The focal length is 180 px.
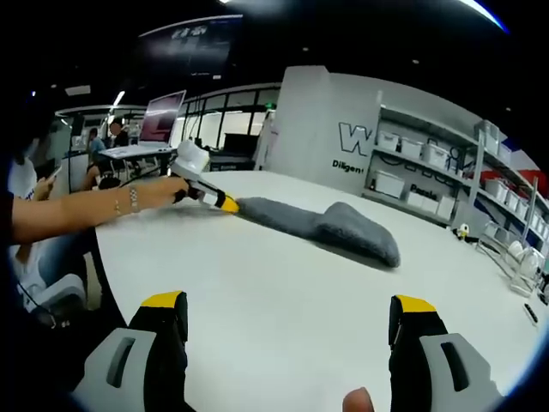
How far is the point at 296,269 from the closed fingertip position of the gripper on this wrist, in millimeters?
148

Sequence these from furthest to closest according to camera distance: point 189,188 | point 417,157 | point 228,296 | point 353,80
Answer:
1. point 353,80
2. point 417,157
3. point 189,188
4. point 228,296

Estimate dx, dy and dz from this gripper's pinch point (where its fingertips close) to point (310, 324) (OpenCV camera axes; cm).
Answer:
(1.7, 6.6, 4.6)

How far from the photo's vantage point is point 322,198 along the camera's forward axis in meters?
0.807

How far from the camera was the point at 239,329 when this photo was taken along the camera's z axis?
5.95 inches

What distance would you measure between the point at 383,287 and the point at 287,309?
170mm

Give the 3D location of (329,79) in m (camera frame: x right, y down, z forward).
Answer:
(0.764, -2.265, 2.380)

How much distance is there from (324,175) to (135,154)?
267.6 cm

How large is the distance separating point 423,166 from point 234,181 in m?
2.653

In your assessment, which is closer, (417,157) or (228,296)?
(228,296)

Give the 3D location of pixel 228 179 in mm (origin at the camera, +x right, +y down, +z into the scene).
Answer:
(-265, -162, 827)

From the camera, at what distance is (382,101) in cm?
213.9

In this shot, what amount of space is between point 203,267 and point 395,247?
0.356m

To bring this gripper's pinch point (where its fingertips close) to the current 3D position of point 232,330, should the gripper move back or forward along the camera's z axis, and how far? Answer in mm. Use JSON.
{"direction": "forward", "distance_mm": 20}

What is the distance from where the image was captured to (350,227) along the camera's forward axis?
358mm

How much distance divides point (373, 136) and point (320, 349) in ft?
9.364

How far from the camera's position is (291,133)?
280.7 cm

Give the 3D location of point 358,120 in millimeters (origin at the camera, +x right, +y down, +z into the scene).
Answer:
(1142, -1445, 2388)

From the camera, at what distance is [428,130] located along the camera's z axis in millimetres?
1776

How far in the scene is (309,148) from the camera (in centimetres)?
278.7

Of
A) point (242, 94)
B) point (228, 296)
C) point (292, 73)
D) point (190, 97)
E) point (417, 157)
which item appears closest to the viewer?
point (228, 296)

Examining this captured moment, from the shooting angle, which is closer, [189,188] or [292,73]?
[189,188]

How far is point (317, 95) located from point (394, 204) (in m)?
2.097

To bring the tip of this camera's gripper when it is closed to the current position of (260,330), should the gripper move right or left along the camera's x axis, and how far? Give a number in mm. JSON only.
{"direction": "left", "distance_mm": 35}

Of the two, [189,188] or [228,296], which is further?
[189,188]

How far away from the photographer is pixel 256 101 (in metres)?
3.660

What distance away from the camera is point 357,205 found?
836 millimetres
